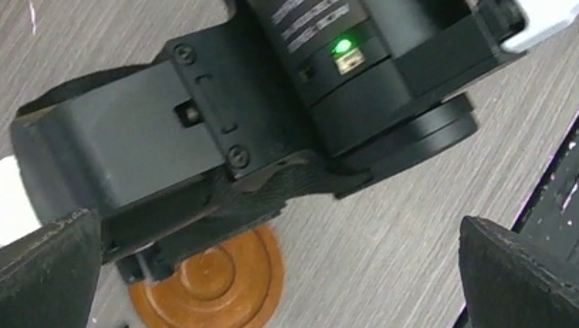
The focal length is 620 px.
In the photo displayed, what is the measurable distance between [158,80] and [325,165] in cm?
6.3

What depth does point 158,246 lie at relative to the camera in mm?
296

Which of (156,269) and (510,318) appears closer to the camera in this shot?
(510,318)

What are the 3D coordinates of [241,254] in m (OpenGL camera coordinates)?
(-0.033, -0.063, -0.429)

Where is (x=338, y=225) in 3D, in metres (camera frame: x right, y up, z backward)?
(0.035, -0.043, -0.439)

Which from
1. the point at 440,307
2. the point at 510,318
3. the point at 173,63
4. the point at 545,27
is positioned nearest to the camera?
the point at 510,318

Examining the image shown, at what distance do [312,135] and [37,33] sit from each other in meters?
0.31

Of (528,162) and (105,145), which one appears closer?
(105,145)

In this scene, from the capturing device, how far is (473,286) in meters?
0.14

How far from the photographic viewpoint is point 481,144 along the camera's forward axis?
0.44 metres

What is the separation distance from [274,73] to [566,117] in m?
0.31

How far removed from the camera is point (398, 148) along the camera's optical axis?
0.18 m

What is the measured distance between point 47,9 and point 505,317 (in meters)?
0.41

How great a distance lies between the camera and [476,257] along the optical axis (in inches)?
5.38

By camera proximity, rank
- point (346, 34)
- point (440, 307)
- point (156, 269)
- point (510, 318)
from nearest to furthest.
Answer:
point (510, 318)
point (346, 34)
point (156, 269)
point (440, 307)

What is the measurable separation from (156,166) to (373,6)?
0.254 ft

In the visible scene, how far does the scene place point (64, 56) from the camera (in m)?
0.44

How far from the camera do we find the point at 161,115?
186 mm

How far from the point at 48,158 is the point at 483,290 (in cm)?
12.3

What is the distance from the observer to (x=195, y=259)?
42.6 centimetres

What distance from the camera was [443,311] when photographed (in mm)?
438

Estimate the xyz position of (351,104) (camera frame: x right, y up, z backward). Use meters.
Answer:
(0.017, 0.017, -0.173)
